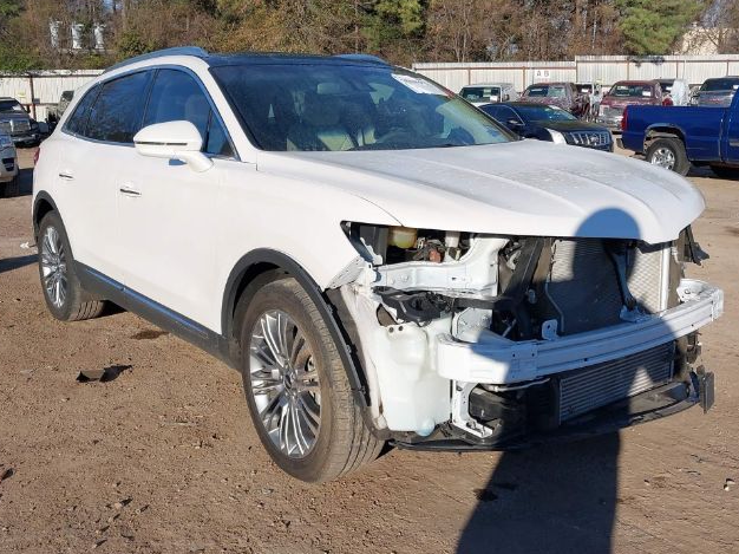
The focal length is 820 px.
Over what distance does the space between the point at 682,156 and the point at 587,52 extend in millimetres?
30155

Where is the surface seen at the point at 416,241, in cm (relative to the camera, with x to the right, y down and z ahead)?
(19, -14, 334)

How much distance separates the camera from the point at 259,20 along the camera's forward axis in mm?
33887

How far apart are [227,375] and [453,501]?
196 cm

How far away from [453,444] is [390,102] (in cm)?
214

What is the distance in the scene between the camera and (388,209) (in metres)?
3.09

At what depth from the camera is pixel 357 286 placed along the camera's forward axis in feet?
10.5

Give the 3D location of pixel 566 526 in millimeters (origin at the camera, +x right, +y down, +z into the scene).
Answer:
(792, 1004, 3385)

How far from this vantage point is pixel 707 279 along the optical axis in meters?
7.35

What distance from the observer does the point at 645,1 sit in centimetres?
4079

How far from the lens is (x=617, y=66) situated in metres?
37.1

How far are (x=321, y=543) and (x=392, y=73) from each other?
284 centimetres

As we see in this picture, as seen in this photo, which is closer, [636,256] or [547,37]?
[636,256]

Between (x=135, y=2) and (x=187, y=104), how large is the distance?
38.4m

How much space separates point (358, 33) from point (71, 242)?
31.9 meters

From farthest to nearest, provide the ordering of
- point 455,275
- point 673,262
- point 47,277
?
point 47,277
point 673,262
point 455,275

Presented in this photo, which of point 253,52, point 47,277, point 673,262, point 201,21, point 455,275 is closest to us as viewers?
point 455,275

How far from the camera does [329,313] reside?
327 centimetres

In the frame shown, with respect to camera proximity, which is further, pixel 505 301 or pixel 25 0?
pixel 25 0

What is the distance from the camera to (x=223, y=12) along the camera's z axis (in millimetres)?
35411

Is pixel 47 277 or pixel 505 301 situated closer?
pixel 505 301

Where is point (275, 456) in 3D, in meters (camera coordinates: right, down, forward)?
(-0.43, 0.82, 3.77)

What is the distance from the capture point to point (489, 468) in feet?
12.7
